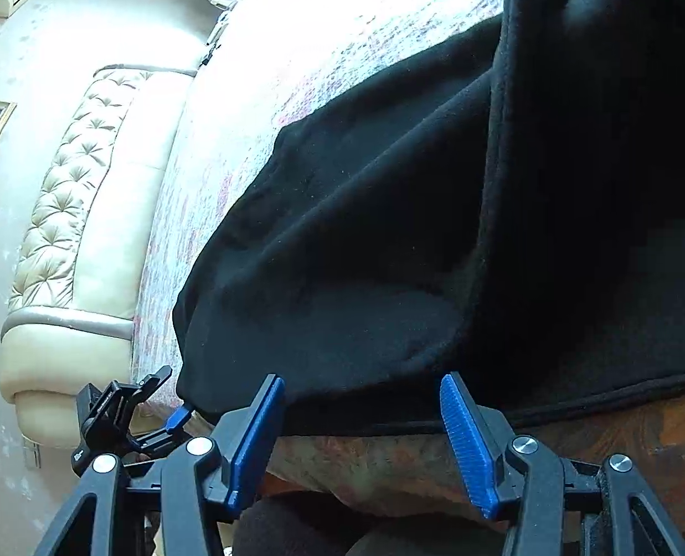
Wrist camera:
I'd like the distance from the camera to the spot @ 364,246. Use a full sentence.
From the look of it, the spot @ 364,246 is 6.7 in from the camera.

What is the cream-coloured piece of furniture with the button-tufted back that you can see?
Sofa

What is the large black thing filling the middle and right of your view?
Fabric

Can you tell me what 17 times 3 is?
It is 51

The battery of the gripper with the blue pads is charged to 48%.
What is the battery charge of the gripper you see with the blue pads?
48%

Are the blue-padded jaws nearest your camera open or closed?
The jaws are open, with a wide gap between them.

